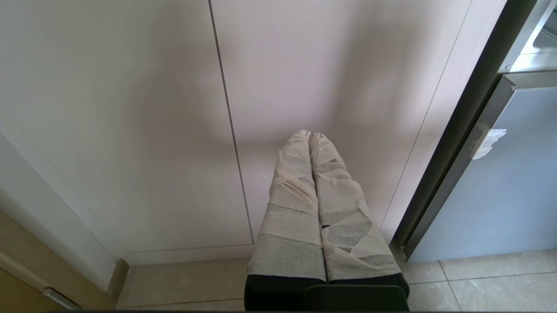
What's the camera-distance offset of the spot at pixel column 406, row 251 beyond the white cabinet doors @ column 128, row 105?
A. 115.2 centimetres B. 29.8 centimetres C. 46.8 centimetres D. 73.4 centimetres
C. 46.8 centimetres
What's the camera-distance offset of the spot at pixel column 505, row 228 beyond the spot at pixel column 535, row 195?
A. 13.1 centimetres B. 22.4 centimetres C. 38.1 centimetres D. 7.7 centimetres
A. 13.1 centimetres
What's the camera-distance offset of the spot at pixel column 40, row 252 beyond the spot at pixel column 168, row 53?
A. 17.8 centimetres B. 38.9 centimetres C. 3.7 centimetres D. 8.2 centimetres
A. 17.8 centimetres
From where this photo was taken, how far away is the spot at pixel column 380, row 180?
A. 87.4 centimetres B. 150.5 centimetres
A. 87.4 centimetres
Between the white cabinet doors @ column 128, row 105 and the spot at pixel column 168, row 53, how far is it?
A. 15.7 centimetres B. 28.1 centimetres C. 50.5 centimetres D. 90.6 centimetres
A. 15.7 centimetres
What's the range from the camera to the spot at pixel column 371, row 184?
A. 206.7 centimetres B. 135.0 centimetres C. 57.6 centimetres D. 88.2 centimetres
D. 88.2 centimetres
How far is the spot at pixel column 406, row 251 from the spot at pixel column 380, row 180?
A. 39.1 centimetres B. 12.5 centimetres C. 22.1 centimetres
A. 39.1 centimetres
